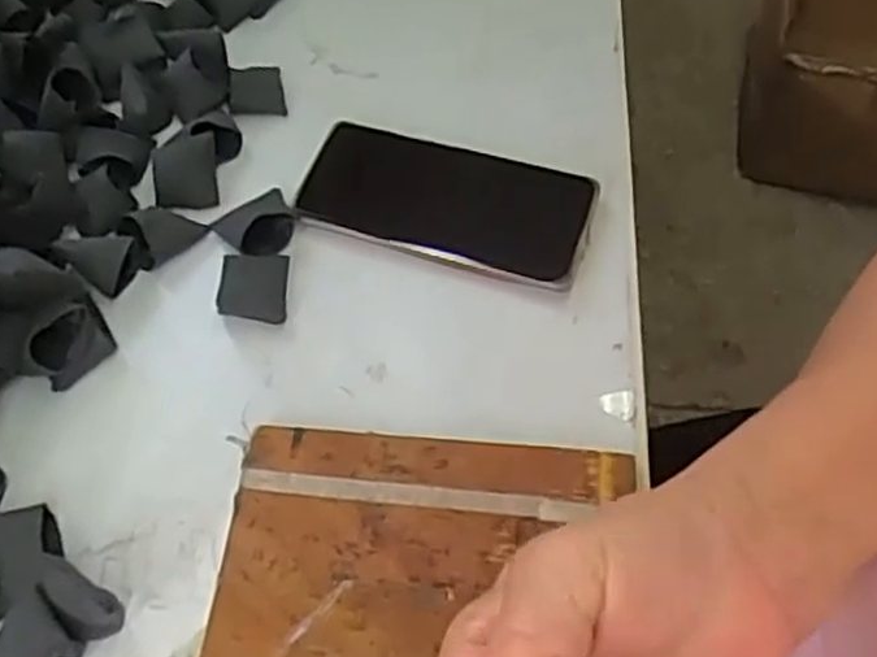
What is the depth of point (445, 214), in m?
0.499
